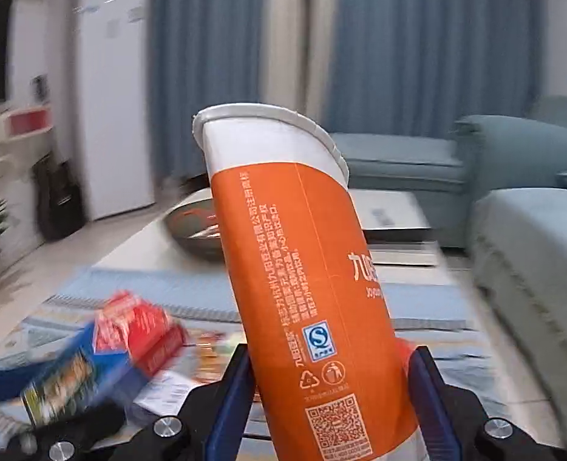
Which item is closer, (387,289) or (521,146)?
(387,289)

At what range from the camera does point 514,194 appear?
42.23 inches

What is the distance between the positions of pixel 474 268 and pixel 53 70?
2.68 m

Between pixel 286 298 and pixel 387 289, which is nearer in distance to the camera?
pixel 286 298

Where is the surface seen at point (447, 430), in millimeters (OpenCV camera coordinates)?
(38, 47, 73)

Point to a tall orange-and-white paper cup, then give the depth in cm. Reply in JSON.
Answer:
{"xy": [310, 297], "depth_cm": 10.1}

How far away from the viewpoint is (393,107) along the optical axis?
2356 mm

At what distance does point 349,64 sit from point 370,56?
14.7 centimetres

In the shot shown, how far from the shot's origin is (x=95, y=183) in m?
2.22

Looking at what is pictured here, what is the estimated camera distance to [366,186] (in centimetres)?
151.2

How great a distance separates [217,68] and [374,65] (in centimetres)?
105.5

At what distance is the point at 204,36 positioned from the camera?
7.634ft

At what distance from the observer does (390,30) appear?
2.17 m

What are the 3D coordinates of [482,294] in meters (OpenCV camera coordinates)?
(0.736, 0.229, 1.237)

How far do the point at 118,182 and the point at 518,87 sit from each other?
9.148 feet

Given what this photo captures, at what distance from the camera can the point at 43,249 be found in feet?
6.50

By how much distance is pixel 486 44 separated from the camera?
6.755 feet

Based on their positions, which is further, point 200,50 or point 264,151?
point 200,50
